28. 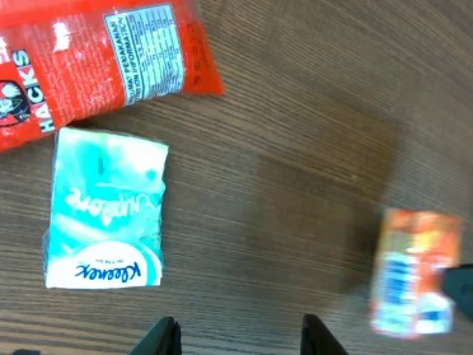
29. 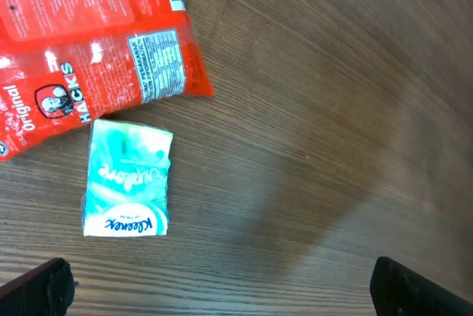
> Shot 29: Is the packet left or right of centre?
left
